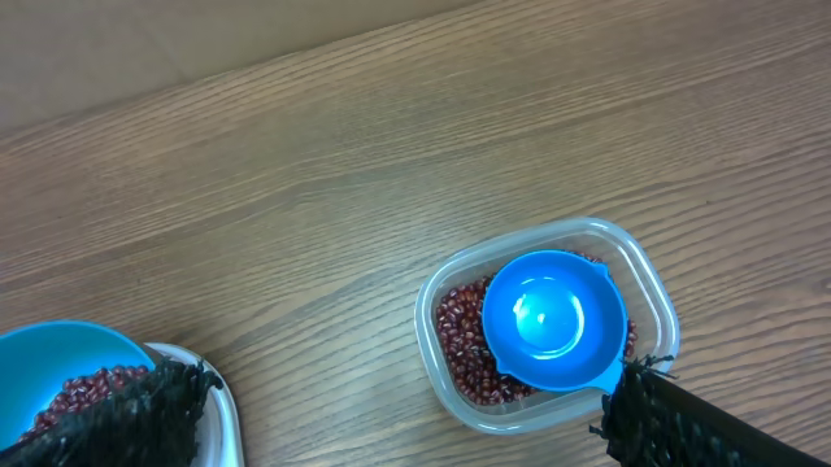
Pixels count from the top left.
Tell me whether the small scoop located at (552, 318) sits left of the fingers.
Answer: no
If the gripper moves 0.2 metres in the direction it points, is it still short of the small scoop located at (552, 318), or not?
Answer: no
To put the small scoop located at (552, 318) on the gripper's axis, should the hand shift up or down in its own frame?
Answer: down
